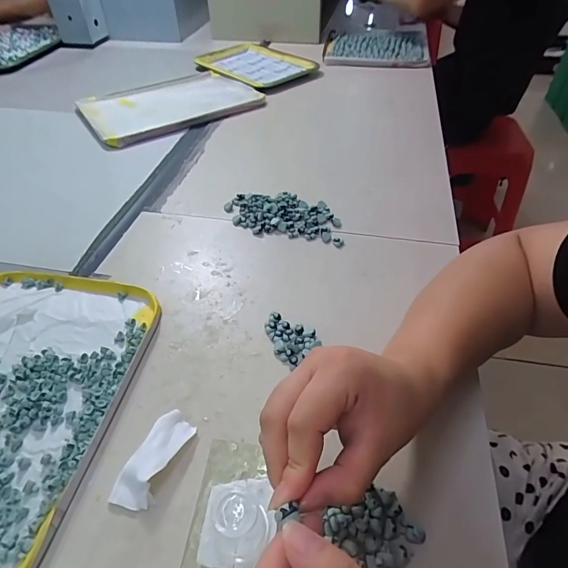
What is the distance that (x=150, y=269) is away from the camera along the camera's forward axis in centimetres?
44.5

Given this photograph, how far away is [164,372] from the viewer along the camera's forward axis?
352mm

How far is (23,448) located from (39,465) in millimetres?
20

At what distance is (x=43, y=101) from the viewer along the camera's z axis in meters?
1.027

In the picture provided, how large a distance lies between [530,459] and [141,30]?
4.245 feet

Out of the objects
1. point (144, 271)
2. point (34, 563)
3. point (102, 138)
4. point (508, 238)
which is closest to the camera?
point (34, 563)

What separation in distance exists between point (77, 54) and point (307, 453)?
1.179m

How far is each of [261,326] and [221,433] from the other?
4.30 inches

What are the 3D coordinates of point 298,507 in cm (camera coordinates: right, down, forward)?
(0.7, 10.4, 18.5)

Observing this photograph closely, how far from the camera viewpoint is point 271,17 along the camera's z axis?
1059 mm

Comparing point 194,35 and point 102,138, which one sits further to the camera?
point 194,35

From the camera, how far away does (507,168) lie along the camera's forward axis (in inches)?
49.20

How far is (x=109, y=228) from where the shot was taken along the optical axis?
1.647ft

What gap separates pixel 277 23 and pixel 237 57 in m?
0.211

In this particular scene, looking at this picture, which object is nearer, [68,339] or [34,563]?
[34,563]

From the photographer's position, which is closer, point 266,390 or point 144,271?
point 266,390

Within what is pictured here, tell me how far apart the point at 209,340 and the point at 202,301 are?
5.4 cm

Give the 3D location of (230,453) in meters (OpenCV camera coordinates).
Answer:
(-0.040, 0.125, 0.294)

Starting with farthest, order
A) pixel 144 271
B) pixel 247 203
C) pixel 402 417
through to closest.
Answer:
1. pixel 247 203
2. pixel 144 271
3. pixel 402 417

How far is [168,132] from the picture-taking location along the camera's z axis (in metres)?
0.685

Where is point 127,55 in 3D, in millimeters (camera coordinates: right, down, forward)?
(-408, -598, 1043)

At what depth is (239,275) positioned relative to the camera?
1.437ft

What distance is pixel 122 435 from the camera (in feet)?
1.018
